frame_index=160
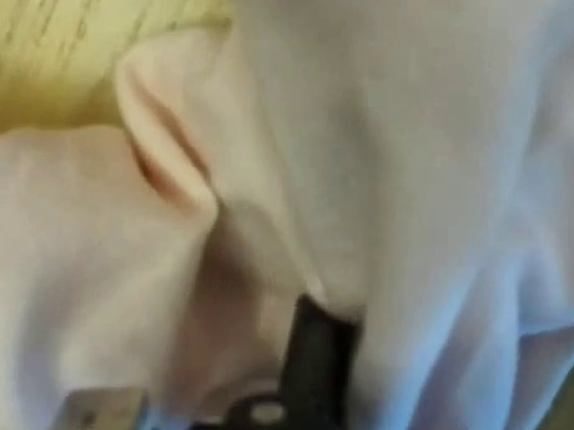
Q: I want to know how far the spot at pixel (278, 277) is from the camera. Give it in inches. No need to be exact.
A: 6 inches
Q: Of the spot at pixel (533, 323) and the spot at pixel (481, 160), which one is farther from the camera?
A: the spot at pixel (533, 323)
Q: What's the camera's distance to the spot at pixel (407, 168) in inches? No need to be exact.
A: 5 inches
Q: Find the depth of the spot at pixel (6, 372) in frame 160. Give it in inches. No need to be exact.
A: 6 inches
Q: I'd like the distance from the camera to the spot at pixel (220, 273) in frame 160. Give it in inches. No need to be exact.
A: 6 inches
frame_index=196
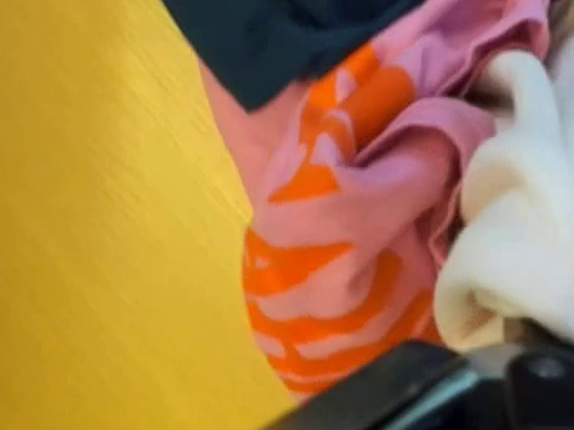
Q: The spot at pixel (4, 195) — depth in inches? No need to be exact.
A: 22 inches
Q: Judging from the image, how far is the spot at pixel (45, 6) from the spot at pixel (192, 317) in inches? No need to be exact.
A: 7 inches
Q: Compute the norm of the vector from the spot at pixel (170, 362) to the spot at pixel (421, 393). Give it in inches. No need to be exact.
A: 16 inches
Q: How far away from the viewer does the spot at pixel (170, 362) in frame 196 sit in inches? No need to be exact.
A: 20 inches
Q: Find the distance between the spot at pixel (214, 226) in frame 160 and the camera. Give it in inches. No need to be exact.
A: 6 inches
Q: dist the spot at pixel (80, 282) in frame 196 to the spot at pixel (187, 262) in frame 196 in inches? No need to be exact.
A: 3 inches
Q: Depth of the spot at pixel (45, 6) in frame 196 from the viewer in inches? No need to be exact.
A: 20 inches
